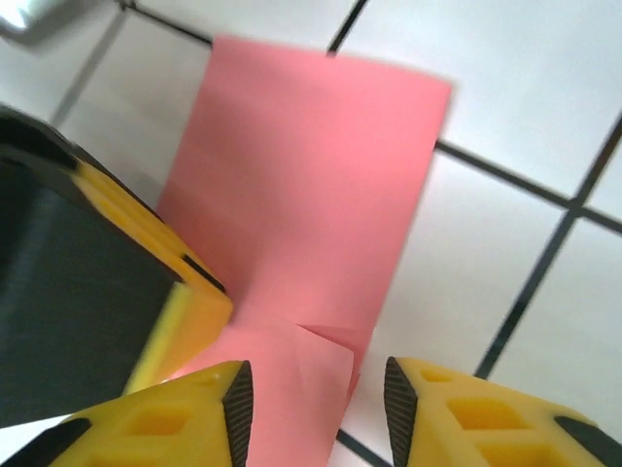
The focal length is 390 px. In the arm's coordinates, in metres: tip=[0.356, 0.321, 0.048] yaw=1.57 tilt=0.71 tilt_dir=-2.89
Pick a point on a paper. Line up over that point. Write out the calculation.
Paper: pixel (311, 185)
Spot straight below the gripper: (341, 364)
Offset right in the picture ≈ -0.008 m
Offset up in the picture ≈ 0.062 m
Picture right, in the arm's axes = (cos(yaw), sin(yaw)) = (cos(1.57), sin(1.57)) = (0.001, 1.000)
Picture up, in the arm's axes = (-sin(yaw), cos(yaw)) = (-1.000, 0.001)
Move = offset right × picture right + offset up × picture up = -0.008 × (0.001, 1.000) + 0.062 × (-1.000, 0.001) = (-0.062, -0.008) m
Target = tip + move = (0.356, 0.321) + (-0.062, -0.008) = (0.294, 0.313) m
Distance to move = √((-0.062)² + (-0.008)²) = 0.063 m
Lined up before the move (within 0.02 m)? 0.063 ≥ 0.02, so no
